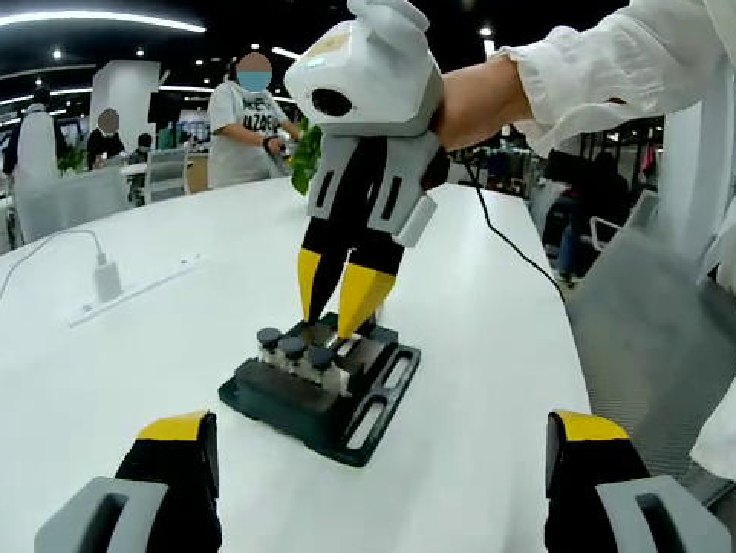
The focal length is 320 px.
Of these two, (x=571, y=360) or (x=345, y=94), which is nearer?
(x=345, y=94)

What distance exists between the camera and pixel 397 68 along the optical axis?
0.139 meters

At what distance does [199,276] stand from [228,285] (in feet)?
0.212

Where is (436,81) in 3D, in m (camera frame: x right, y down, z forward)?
(0.039, -0.113, 0.161)

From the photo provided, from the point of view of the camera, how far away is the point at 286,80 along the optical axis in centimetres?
14.7

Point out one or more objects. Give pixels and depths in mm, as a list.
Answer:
- vise [368, 409]: 250 mm

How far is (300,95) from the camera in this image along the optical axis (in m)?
0.154

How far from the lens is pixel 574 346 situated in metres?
0.351

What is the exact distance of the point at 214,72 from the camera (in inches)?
189.46

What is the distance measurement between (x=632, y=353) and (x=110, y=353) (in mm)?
573

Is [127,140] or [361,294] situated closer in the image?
[361,294]

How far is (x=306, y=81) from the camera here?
0.467 feet

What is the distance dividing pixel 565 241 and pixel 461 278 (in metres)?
2.359

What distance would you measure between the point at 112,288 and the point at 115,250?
0.865ft

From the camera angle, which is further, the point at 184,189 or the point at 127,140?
the point at 127,140

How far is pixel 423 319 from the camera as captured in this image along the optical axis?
39.7 centimetres

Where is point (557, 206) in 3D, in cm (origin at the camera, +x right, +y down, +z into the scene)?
(166.0, -62.4, 244.1)

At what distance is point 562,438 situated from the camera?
0.259 feet
